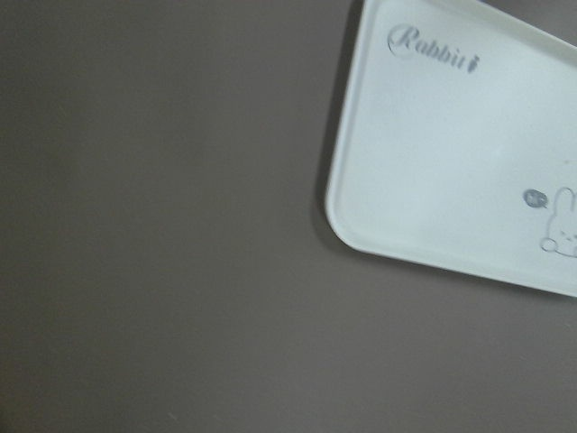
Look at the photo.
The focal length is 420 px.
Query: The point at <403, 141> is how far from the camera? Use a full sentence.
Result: From the viewpoint of this photo, the point at <403, 141> is 345 mm away.
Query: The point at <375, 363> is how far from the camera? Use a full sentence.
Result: From the viewpoint of this photo, the point at <375, 363> is 344 mm away.
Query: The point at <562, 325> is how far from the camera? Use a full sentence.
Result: From the viewpoint of this photo, the point at <562, 325> is 396 mm away.
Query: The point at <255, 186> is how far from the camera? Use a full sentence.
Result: From the viewpoint of this photo, the point at <255, 186> is 314 mm away.
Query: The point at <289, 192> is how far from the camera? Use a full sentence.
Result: From the viewpoint of this photo, the point at <289, 192> is 321 mm away.
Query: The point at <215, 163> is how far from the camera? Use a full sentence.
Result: From the viewpoint of this photo, the point at <215, 163> is 306 mm away.
